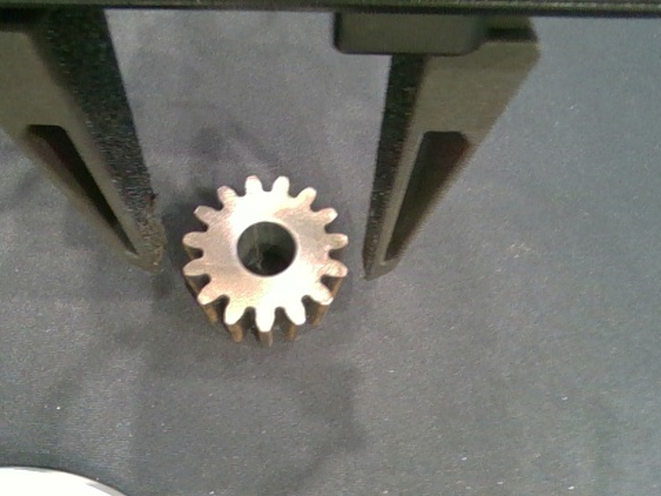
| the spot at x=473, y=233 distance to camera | 14.9 cm |
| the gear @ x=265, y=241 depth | 12.3 cm |
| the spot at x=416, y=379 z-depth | 12.9 cm |
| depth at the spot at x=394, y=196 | 9.3 cm |
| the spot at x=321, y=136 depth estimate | 15.8 cm |
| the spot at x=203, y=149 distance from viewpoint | 15.0 cm |
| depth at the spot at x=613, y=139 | 17.0 cm |
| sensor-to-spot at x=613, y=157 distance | 16.7 cm |
